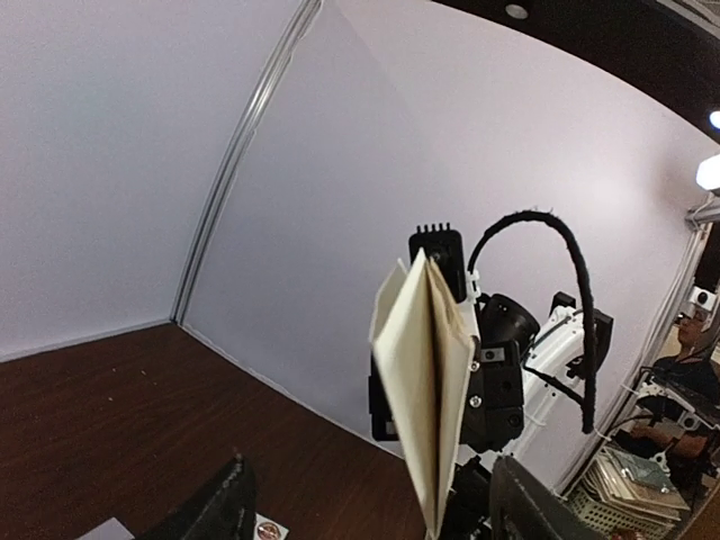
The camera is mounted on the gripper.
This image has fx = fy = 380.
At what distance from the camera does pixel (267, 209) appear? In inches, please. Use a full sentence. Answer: The depth of pixel (267, 209) is 32.8 inches.
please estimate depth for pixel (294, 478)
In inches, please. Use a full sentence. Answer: The estimated depth of pixel (294, 478) from the camera is 21.3 inches.
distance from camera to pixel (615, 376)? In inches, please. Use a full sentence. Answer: In this image, the depth of pixel (615, 376) is roughly 25.9 inches.
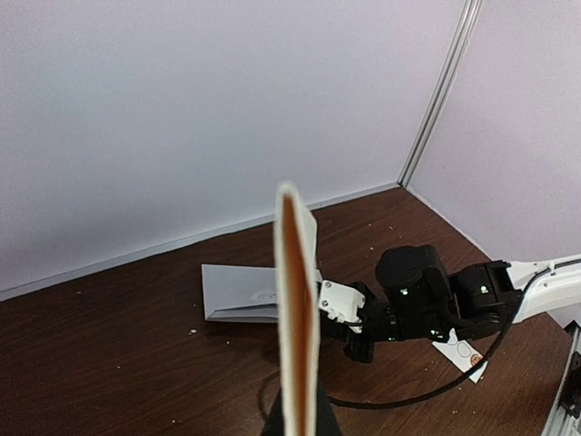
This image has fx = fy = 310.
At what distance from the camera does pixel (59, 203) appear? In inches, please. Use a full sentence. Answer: The depth of pixel (59, 203) is 14.8 inches.
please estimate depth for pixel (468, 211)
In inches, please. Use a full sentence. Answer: The estimated depth of pixel (468, 211) from the camera is 32.3 inches.
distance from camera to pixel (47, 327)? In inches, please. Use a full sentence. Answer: In this image, the depth of pixel (47, 327) is roughly 13.7 inches.
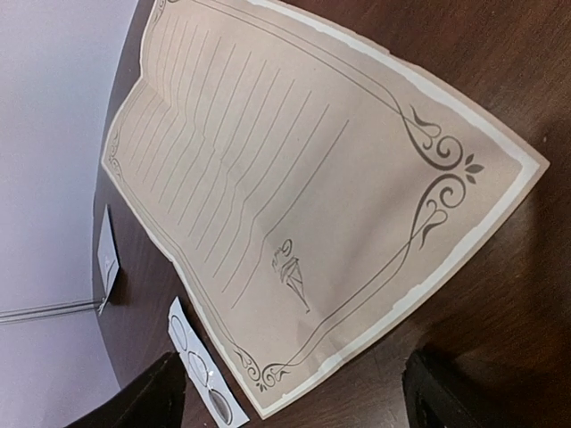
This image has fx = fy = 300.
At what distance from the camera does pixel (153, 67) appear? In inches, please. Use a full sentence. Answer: The depth of pixel (153, 67) is 7.6 inches.
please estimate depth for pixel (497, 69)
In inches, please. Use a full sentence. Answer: The estimated depth of pixel (497, 69) from the camera is 2.7 inches.
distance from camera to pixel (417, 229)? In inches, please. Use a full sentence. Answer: In this image, the depth of pixel (417, 229) is roughly 3.6 inches.
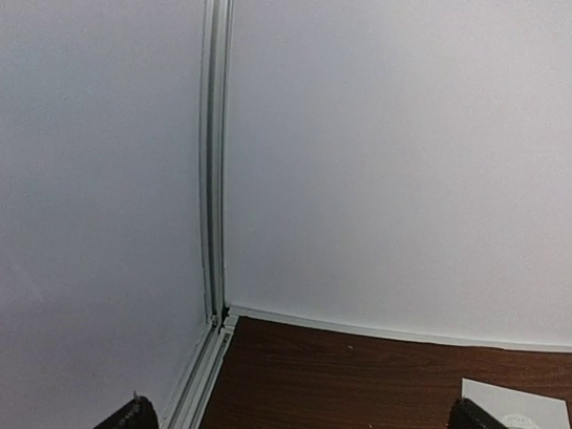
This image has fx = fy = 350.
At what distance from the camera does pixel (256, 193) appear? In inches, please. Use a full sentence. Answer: The depth of pixel (256, 193) is 21.8 inches.
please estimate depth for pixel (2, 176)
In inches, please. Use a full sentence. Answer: The estimated depth of pixel (2, 176) from the camera is 6.3 inches.
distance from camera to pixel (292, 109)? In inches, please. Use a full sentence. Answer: In this image, the depth of pixel (292, 109) is roughly 19.4 inches.
